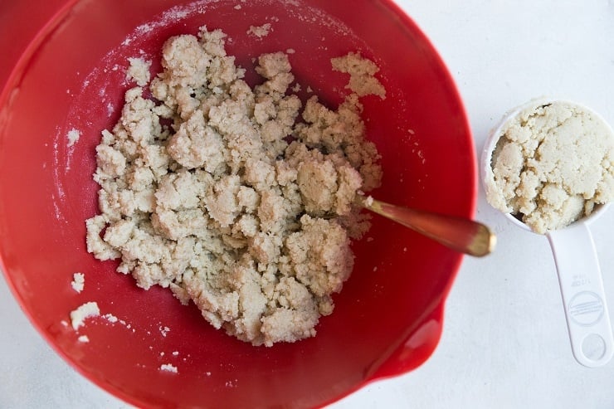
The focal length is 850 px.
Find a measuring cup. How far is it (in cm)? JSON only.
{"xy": [571, 263], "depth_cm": 46.5}
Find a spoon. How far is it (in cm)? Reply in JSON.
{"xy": [439, 226], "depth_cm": 39.9}
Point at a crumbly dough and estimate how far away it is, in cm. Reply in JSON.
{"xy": [236, 192], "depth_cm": 46.1}
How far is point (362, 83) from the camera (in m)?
0.467
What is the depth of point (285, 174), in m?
0.460
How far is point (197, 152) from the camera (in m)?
0.454
